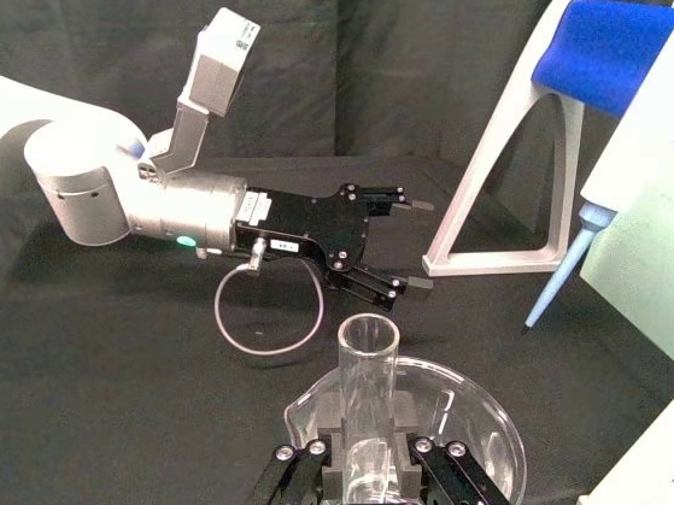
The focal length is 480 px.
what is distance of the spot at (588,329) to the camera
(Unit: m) Approximately 0.455 m
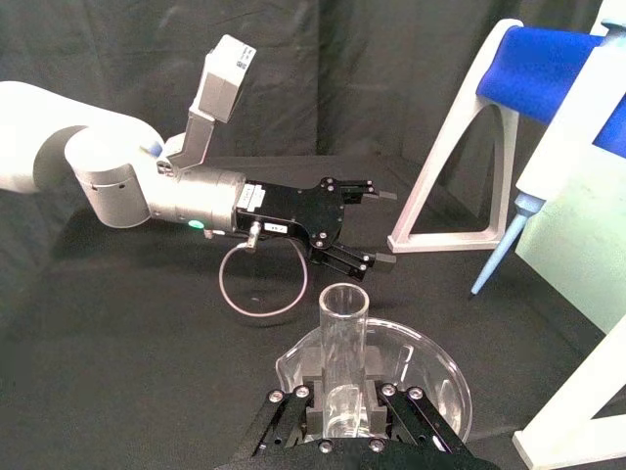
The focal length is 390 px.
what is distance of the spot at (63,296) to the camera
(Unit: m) Approximately 0.403 m
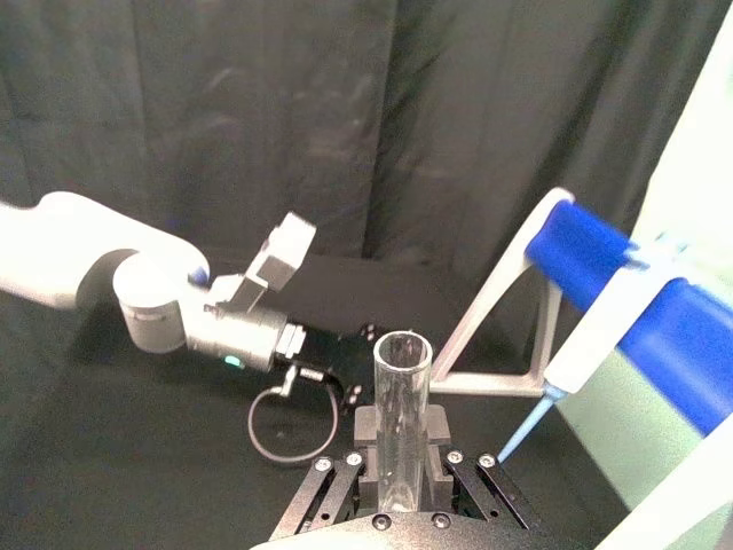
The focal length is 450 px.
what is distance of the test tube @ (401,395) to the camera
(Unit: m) Approximately 0.151 m
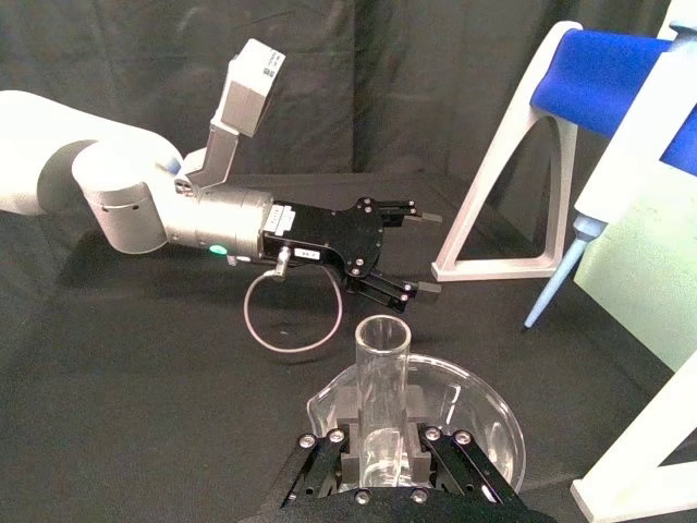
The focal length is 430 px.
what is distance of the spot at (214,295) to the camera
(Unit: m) Approximately 0.458 m
